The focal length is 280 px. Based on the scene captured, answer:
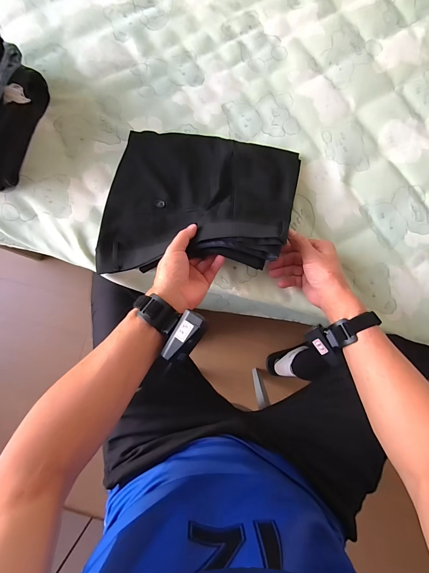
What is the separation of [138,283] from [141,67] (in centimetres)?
44.4

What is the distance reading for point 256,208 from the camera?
0.467 metres

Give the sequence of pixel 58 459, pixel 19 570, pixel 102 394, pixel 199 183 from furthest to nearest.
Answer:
pixel 199 183 > pixel 102 394 > pixel 58 459 > pixel 19 570

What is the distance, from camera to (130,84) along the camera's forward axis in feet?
1.889

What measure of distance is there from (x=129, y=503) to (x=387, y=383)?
375 mm

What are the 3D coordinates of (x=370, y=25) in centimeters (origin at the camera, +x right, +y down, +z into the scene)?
(32.6, -54.5, 59.2)

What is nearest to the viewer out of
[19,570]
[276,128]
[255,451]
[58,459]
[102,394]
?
[19,570]

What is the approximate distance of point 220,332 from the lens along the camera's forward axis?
115.7 centimetres

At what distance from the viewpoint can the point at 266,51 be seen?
1.932 feet

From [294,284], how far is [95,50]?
62.5cm

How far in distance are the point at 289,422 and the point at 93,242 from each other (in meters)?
0.477

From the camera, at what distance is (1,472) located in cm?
26.4

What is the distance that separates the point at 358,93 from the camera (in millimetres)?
571

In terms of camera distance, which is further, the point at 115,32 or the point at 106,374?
the point at 115,32

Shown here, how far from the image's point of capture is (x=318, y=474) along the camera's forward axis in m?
0.442

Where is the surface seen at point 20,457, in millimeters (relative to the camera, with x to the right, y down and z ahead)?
(-184, 162, 268)

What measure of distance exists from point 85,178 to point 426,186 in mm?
657

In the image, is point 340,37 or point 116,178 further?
point 340,37

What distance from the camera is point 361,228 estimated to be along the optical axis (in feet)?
1.701

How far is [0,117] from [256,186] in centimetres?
48.2

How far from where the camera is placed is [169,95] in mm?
576

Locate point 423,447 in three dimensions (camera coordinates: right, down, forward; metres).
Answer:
(0.232, 0.179, 0.315)

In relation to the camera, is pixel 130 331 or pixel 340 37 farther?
pixel 340 37
